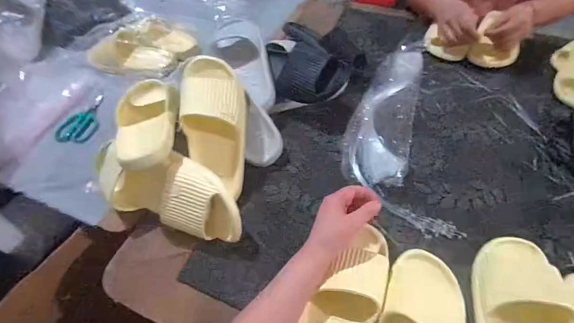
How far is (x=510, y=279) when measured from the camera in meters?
0.435

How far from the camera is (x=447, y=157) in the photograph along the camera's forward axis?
606 mm

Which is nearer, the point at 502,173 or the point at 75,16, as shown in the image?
the point at 502,173

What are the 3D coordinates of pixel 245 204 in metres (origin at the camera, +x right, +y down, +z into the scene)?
(-0.073, 0.076, 0.547)

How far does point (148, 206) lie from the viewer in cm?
52.2

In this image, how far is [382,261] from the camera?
0.447m

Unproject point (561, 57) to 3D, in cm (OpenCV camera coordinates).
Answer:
(64.2, -24.3, 73.6)

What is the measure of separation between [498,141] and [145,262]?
695 mm

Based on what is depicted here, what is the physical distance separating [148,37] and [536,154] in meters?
0.907

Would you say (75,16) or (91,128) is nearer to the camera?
(91,128)

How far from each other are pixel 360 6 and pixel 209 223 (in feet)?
2.998

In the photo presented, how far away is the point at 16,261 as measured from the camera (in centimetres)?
70.0

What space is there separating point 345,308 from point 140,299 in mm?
333

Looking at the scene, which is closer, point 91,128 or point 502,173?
point 502,173

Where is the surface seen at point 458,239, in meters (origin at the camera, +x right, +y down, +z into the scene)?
(0.272, 0.124, 0.493)

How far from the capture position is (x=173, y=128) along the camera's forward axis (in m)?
0.516

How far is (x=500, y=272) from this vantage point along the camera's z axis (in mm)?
442

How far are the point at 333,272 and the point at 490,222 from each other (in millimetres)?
296

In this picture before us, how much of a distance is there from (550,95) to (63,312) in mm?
1076

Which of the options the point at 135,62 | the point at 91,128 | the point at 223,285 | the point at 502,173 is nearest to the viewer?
the point at 223,285

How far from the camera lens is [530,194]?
54.2 centimetres

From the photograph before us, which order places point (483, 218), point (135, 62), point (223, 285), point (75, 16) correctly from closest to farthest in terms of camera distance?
point (223, 285) < point (483, 218) < point (135, 62) < point (75, 16)

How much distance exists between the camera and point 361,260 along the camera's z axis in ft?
1.424
